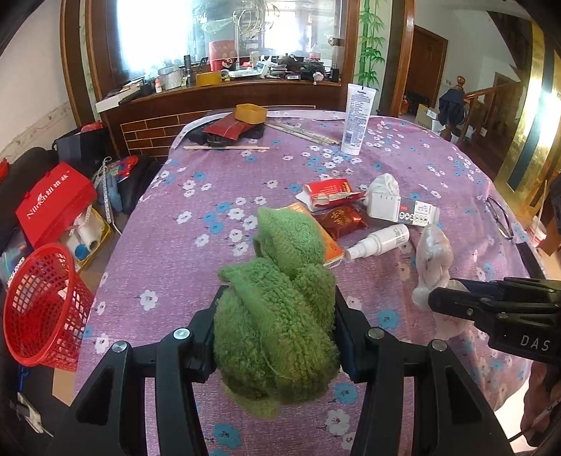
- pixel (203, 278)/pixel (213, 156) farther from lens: pixel (213, 156)
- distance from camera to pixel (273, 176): 38.8 cm
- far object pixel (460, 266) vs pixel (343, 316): pixel (460, 266)
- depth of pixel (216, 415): 13.4 cm
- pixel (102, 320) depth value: 18.2 cm
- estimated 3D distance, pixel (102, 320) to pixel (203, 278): 14.6 cm
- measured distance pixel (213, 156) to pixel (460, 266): 49.8 cm
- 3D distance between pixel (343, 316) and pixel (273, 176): 33.1 cm
